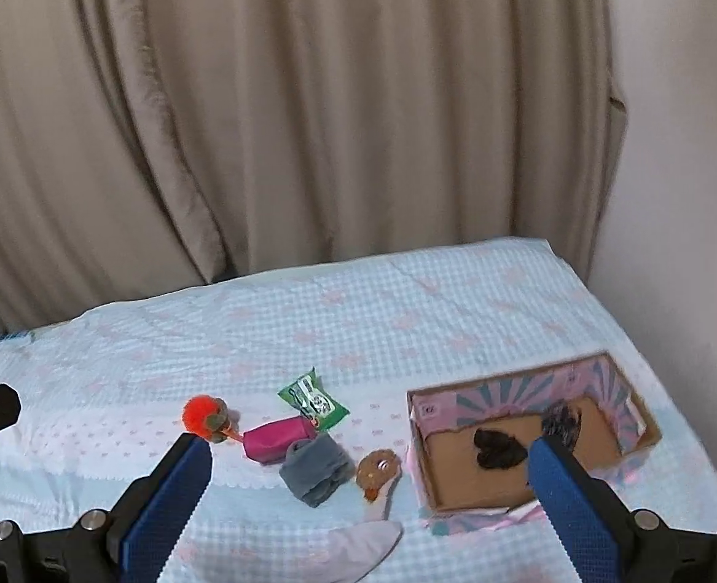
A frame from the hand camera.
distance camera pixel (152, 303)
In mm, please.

889 mm

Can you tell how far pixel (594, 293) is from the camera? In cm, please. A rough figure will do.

90 cm

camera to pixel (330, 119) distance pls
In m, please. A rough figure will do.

0.79 m

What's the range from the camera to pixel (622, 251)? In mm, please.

762 mm

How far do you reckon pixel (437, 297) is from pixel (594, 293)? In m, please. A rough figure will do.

0.52 m

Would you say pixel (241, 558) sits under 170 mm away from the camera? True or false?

false

